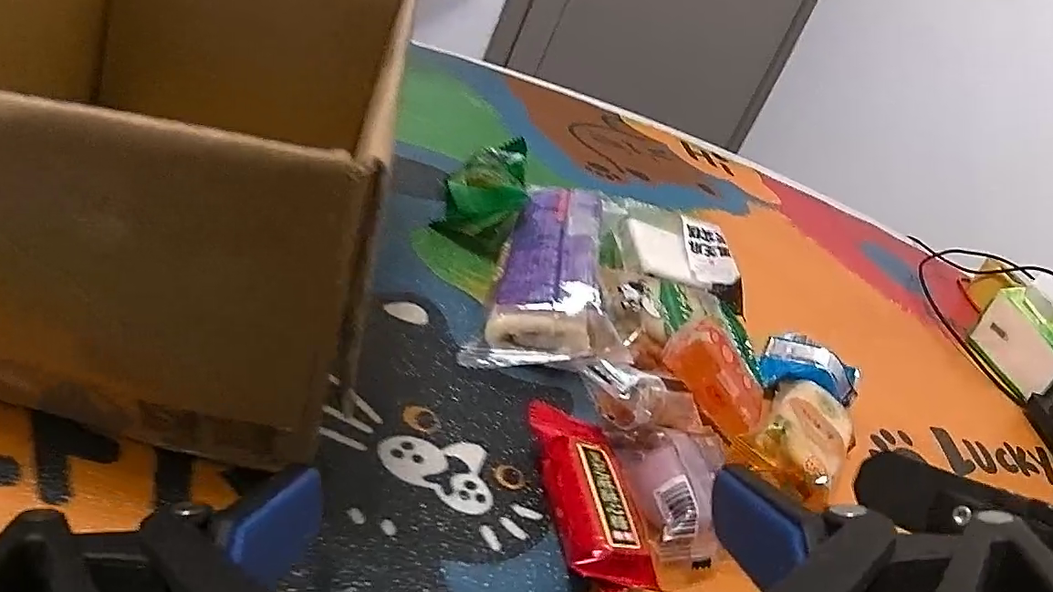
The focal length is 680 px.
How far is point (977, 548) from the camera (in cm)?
7.8
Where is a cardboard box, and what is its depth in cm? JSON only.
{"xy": [102, 181], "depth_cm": 11.2}
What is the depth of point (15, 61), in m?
0.191
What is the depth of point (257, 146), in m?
0.114
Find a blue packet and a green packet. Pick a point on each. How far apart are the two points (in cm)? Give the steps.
Blue packet: pixel (791, 358), depth ≈ 30.9 cm
Green packet: pixel (487, 186), depth ≈ 31.1 cm
Gap across the image ≈ 16.7 cm
Depth gap = 31.1 - 30.9 = 0.2 cm
Distance = √(gap across the image² + depth gap²) = √(16.7² + 0.2²) = 16.7 cm
